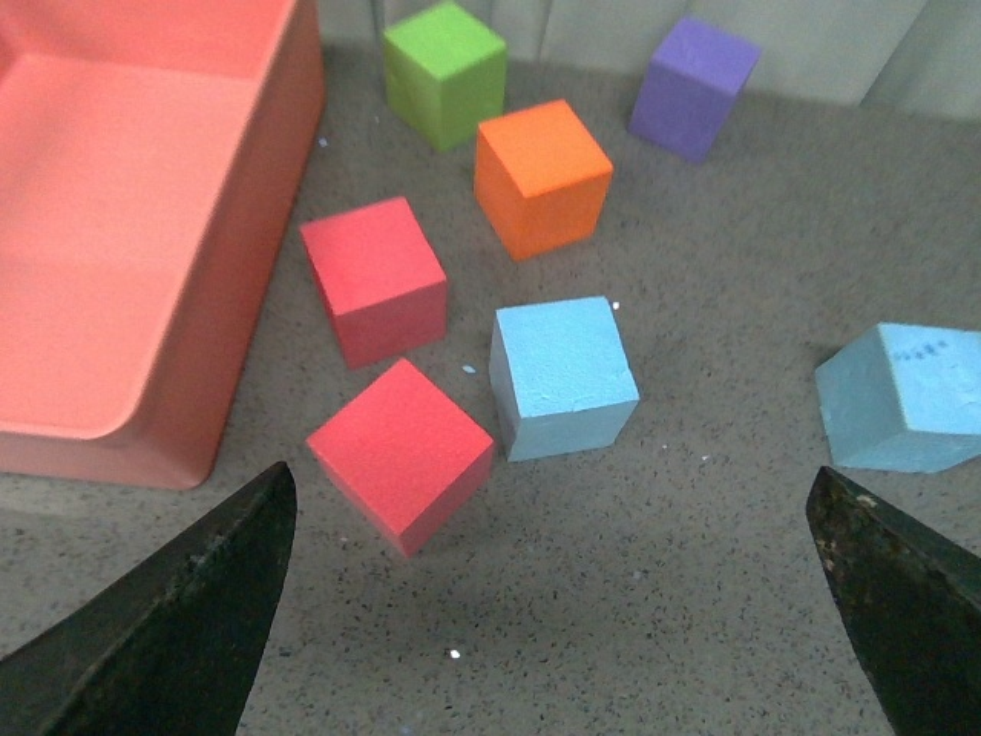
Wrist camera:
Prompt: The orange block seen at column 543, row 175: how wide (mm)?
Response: ~87 mm

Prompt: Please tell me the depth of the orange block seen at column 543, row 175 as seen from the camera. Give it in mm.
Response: ~348 mm

